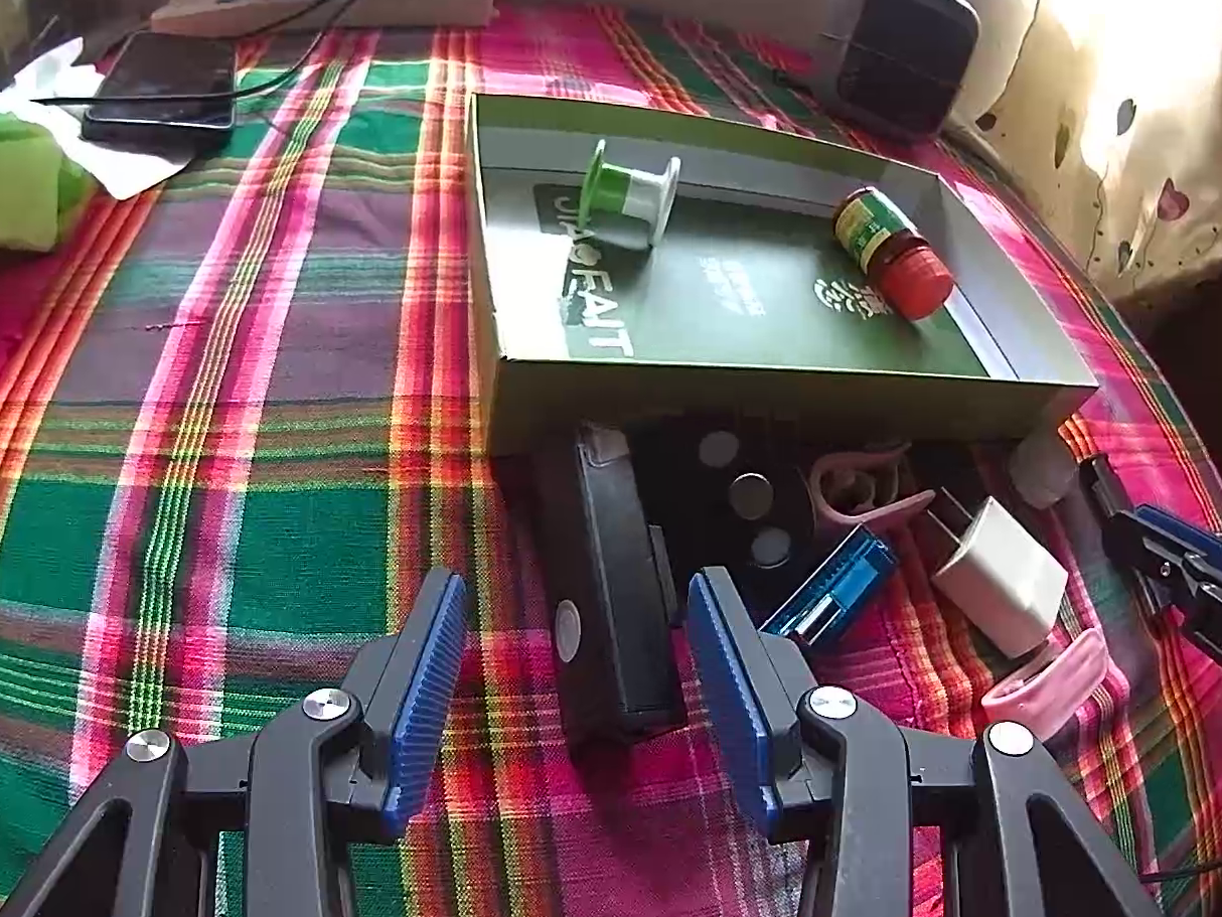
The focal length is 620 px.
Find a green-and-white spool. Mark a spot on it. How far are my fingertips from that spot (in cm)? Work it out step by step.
Where the fingertips would meet: at (571, 586), depth ≈ 13.1 cm
Green-and-white spool: at (626, 192), depth ≈ 20.3 cm
Ahead = object depth − fingertip depth = 20.3 − 13.1 = 7.2 cm
Right of the fingertips ≈ 1.9 cm
Down from the fingertips ≈ -11.5 cm
Straight-line distance = √(ahead² + right² + down²) = √(7.2² + 1.9² + (-11.5)²) = 13.7 cm
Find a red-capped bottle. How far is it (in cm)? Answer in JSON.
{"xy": [884, 242], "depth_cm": 22.7}
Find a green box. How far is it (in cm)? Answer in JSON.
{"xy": [750, 310], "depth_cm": 21.5}
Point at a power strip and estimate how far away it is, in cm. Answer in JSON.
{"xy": [448, 1], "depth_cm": 35.5}
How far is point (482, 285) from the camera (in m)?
0.158
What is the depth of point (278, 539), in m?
0.135
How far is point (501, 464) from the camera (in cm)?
15.8
